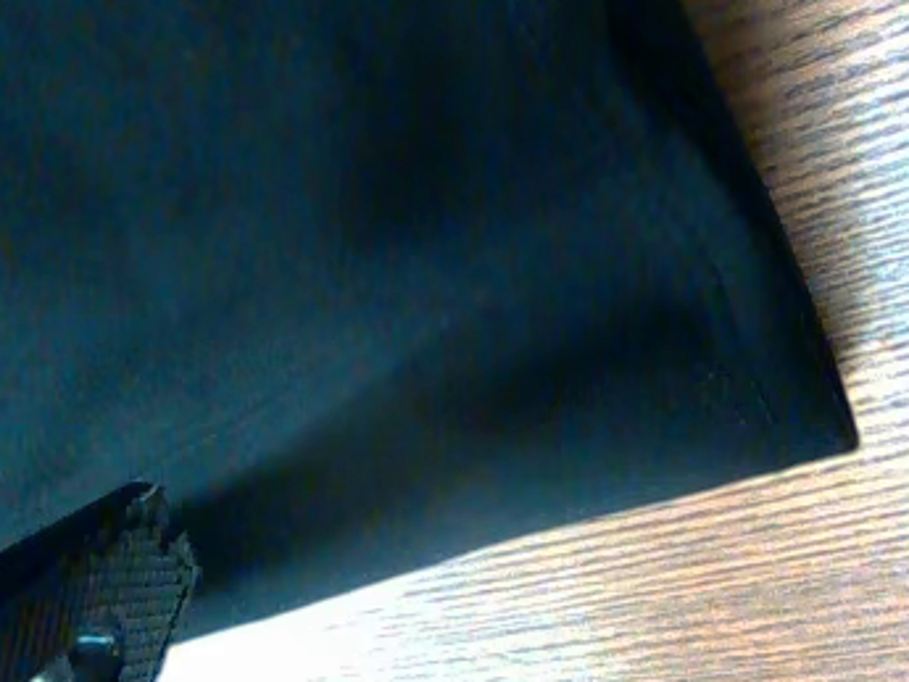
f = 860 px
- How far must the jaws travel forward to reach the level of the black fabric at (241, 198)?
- 3.0cm
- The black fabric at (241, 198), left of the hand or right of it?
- left
